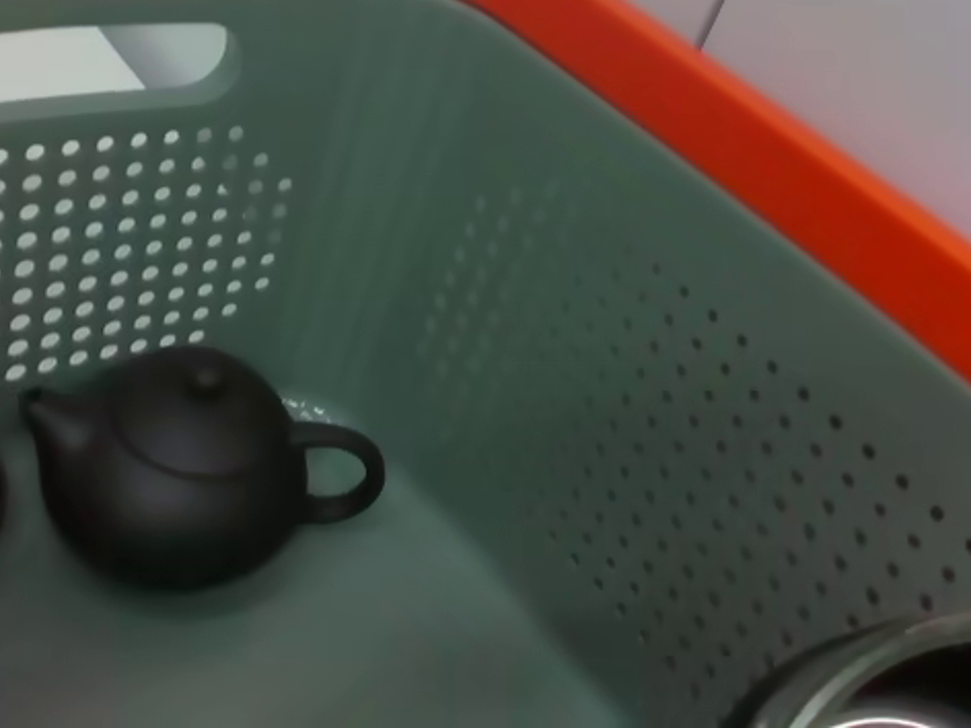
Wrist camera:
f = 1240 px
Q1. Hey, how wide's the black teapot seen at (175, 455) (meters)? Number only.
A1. 0.089

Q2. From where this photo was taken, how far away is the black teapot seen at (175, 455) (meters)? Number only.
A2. 0.357

